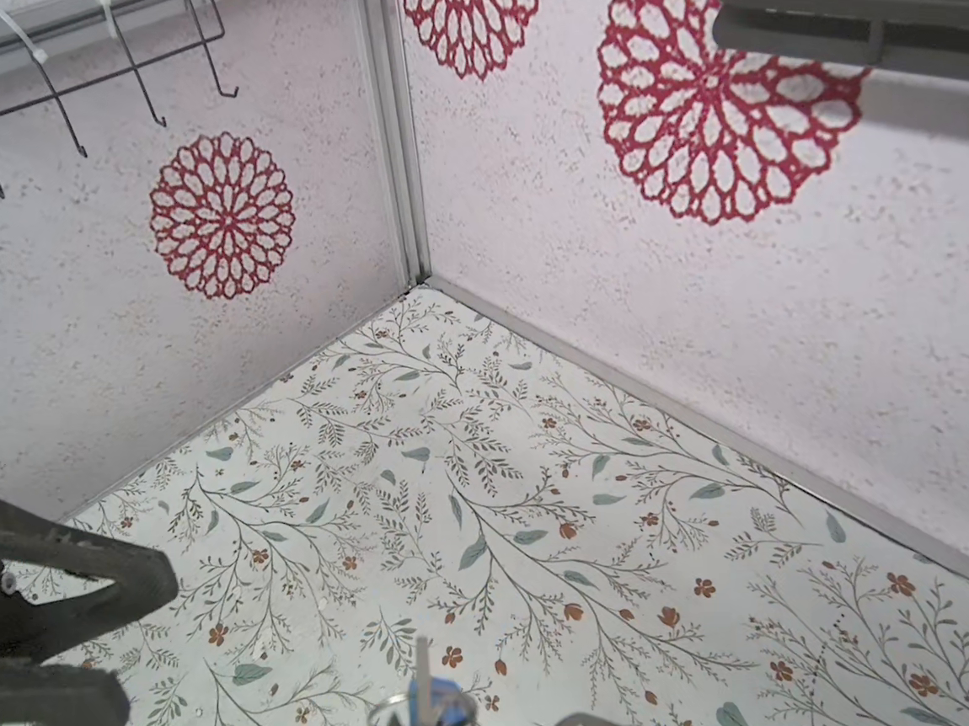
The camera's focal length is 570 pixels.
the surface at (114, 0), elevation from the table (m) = 0.365
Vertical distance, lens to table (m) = 0.442
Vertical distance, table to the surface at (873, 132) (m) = 0.256
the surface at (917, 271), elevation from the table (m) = 0.179
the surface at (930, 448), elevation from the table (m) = 0.051
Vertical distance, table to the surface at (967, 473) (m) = 0.045
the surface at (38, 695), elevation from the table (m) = 0.331
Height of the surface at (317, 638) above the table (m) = 0.000
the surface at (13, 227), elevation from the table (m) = 0.239
